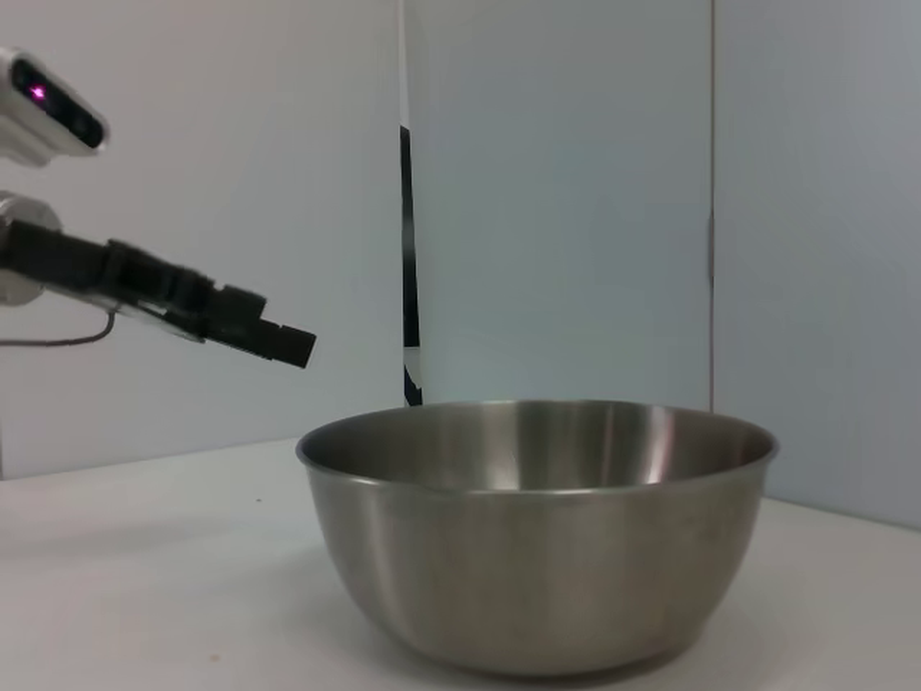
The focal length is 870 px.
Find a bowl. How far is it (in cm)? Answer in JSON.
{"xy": [538, 526], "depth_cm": 31.8}
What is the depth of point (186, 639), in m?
0.423
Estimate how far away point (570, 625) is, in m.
0.335
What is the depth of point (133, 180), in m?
0.796
